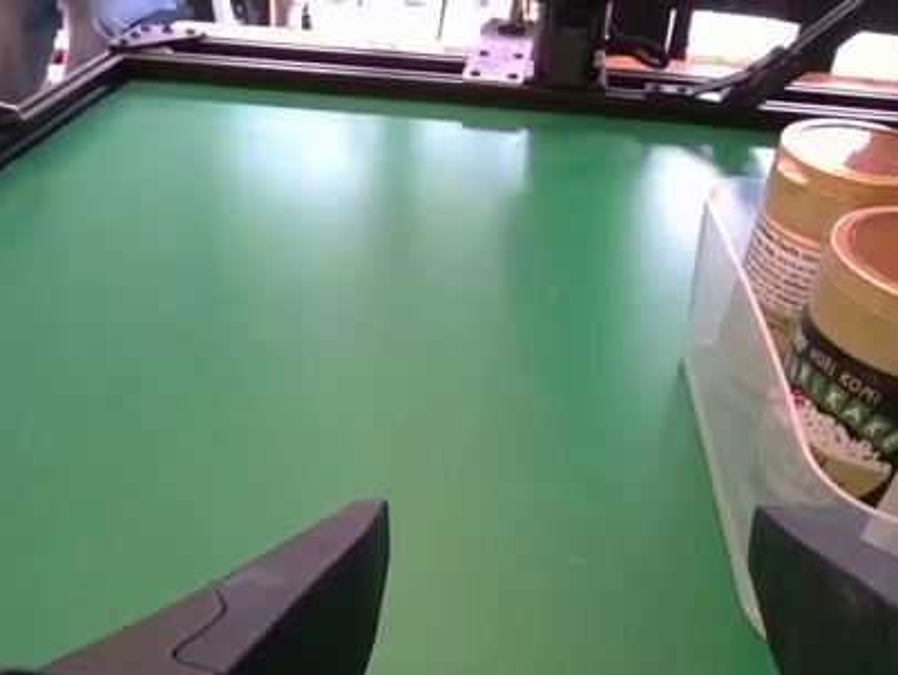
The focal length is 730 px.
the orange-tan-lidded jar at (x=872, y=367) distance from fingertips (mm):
121
